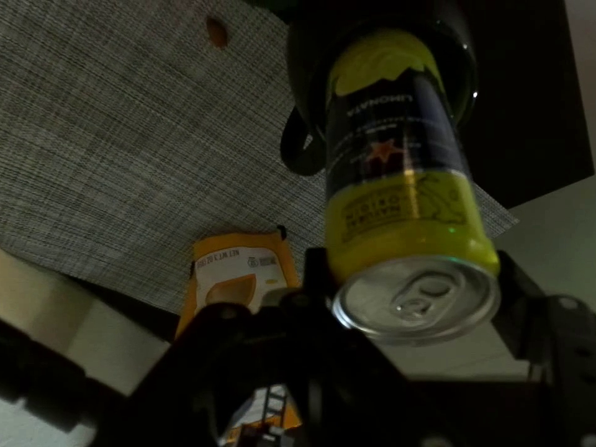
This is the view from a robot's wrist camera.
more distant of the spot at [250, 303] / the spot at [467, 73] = spot at [250, 303]
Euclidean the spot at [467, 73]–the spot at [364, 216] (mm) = 117
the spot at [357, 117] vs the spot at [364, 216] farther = spot at [357, 117]
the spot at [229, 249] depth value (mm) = 426
